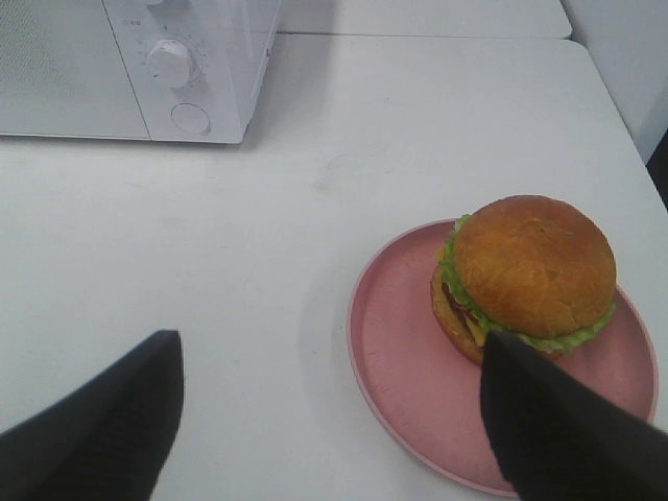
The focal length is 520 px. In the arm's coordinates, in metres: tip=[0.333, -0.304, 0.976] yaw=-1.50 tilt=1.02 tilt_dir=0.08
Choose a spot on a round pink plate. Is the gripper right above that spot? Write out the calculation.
Round pink plate: pixel (402, 365)
Where the gripper would land: below the picture
Error right in the picture ≈ 0.051 m
Error up in the picture ≈ 0.099 m
Picture right, in the arm's axes = (cos(yaw), sin(yaw)) = (cos(-1.50), sin(-1.50)) = (0.071, -0.997)
Picture up, in the arm's axes = (-sin(yaw), cos(yaw)) = (0.997, 0.071)
Move = error right * picture right + error up * picture up = 0.051 * (0.071, -0.997) + 0.099 * (0.997, 0.071) = (0.102, -0.044) m
New position = tip + move = (0.333, -0.304) + (0.102, -0.044) = (0.435, -0.348) m
Distance to move = sqrt(0.102^2 + (-0.044)^2) = 0.111 m
Lined up (within 0.02 m)? 0.111 >= 0.02, so no
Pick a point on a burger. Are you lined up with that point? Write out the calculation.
Burger: pixel (532, 266)
Where the gripper would land: below the picture
Error right in the picture ≈ 0.119 m
Error up in the picture ≈ 0.120 m
Picture right, in the arm's axes = (cos(yaw), sin(yaw)) = (cos(-1.50), sin(-1.50)) = (0.071, -0.997)
Picture up, in the arm's axes = (-sin(yaw), cos(yaw)) = (0.997, 0.071)
Move = error right * picture right + error up * picture up = 0.119 * (0.071, -0.997) + 0.120 * (0.997, 0.071) = (0.128, -0.110) m
New position = tip + move = (0.333, -0.304) + (0.128, -0.110) = (0.461, -0.414) m
Distance to move = sqrt(0.128^2 + (-0.110)^2) = 0.169 m
Lined up (within 0.02 m)? 0.169 >= 0.02, so no
